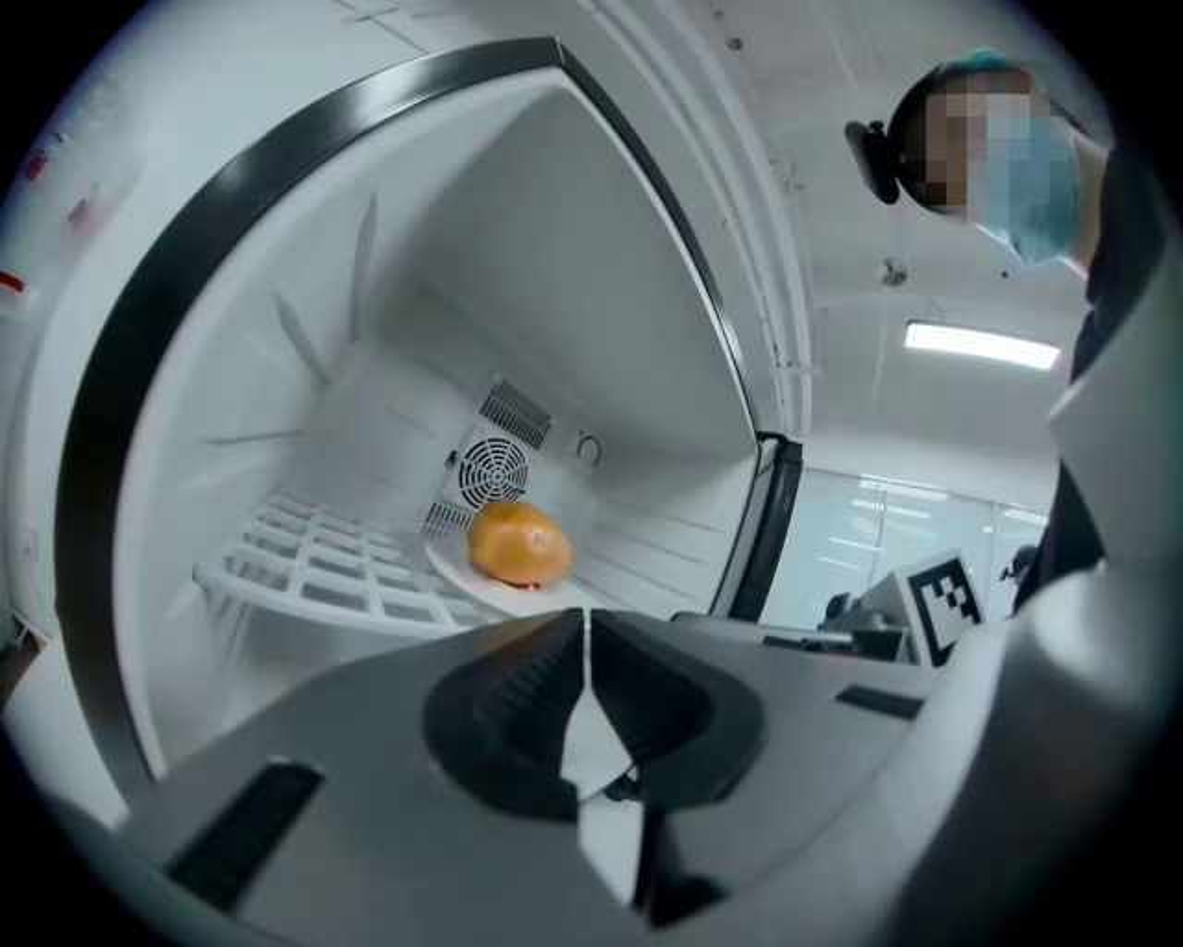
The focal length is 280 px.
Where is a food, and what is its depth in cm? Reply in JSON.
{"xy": [514, 541], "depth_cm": 18.7}
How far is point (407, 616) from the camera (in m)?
0.102
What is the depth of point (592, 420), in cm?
38.5
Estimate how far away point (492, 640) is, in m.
0.072
